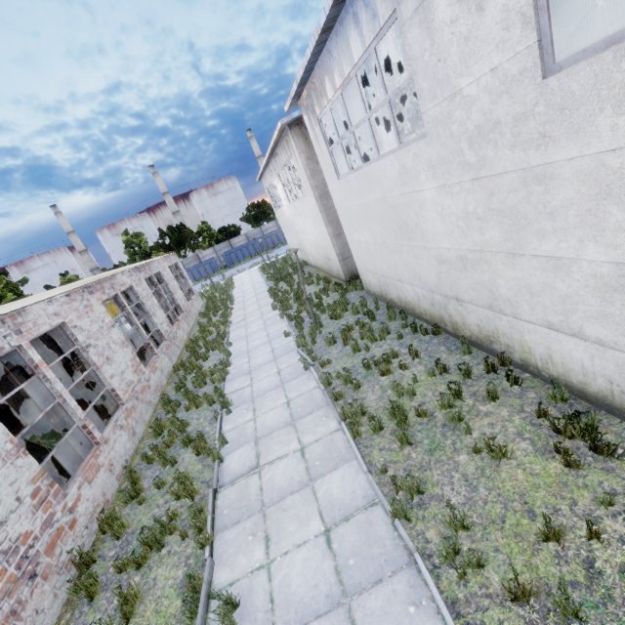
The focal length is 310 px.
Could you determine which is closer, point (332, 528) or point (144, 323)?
point (332, 528)

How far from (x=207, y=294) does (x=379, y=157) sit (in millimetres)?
26195

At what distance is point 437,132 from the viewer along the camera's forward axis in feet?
18.7

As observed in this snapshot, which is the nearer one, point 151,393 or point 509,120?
point 509,120

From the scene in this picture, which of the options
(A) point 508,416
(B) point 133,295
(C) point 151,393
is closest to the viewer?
(A) point 508,416

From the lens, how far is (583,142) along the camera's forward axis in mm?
3623

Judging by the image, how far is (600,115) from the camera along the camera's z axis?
3.37 metres

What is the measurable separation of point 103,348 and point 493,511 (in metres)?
11.4

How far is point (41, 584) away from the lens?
17.8ft

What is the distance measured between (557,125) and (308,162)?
12.3 meters

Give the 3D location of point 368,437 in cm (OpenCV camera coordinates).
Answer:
(115, 257, 640)

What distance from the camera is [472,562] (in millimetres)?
3900

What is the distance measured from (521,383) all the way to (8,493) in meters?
9.65

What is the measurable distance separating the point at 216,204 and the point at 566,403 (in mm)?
83712

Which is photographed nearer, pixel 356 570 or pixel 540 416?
pixel 356 570

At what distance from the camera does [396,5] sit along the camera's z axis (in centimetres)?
529

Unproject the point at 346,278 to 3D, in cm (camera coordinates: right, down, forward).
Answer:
(178, -178, 1650)

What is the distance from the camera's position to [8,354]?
10.4 meters

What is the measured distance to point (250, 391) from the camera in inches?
399

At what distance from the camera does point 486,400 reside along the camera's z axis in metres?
6.09

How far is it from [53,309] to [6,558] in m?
6.09

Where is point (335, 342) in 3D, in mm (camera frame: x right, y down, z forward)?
(793, 1029, 10797)

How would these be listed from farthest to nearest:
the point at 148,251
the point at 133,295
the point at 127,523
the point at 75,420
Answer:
the point at 148,251, the point at 133,295, the point at 75,420, the point at 127,523
